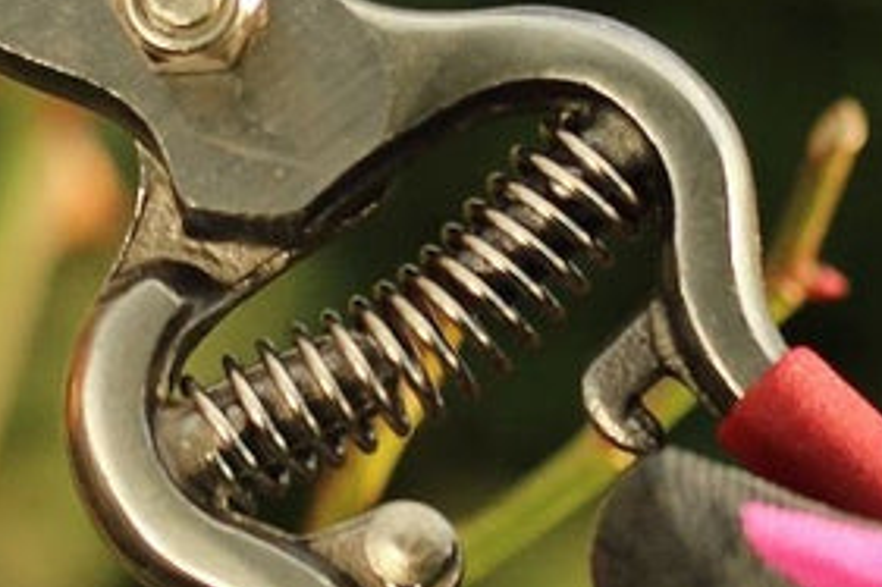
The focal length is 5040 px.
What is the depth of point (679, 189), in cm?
37.9
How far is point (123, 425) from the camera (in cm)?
37.8
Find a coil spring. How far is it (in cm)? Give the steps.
Location: (409, 324)
Opposite edges: (196, 481), (629, 174)
Apparent span = √((629 − 196)² + (481 − 174)²) = 531 px
Real span ≈ 4.0 cm
Depth = focal length × real span / apparent span = 5040 × 4.0 / 531 = 38.0 cm
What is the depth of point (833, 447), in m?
0.367
